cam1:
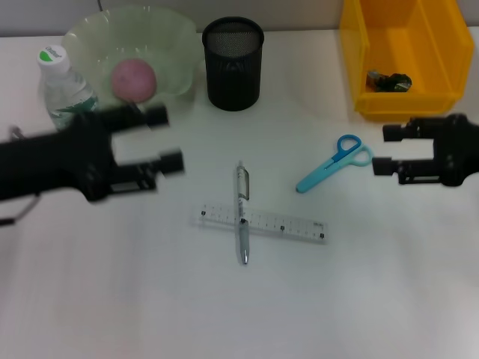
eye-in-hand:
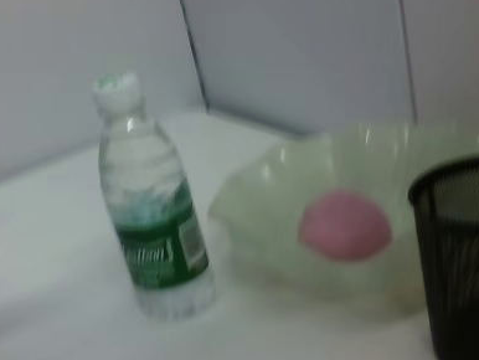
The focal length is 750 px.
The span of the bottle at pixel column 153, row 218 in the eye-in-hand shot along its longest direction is 0.18 metres.
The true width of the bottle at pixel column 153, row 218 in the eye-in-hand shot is 0.06 metres.
